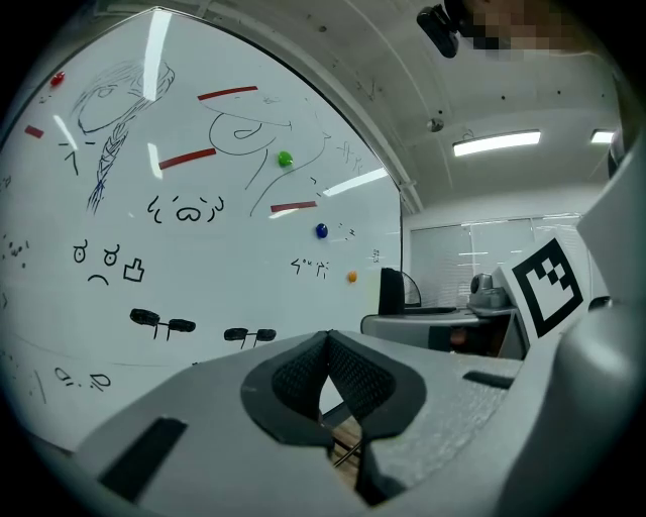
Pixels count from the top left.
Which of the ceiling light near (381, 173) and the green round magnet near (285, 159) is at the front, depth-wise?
the green round magnet
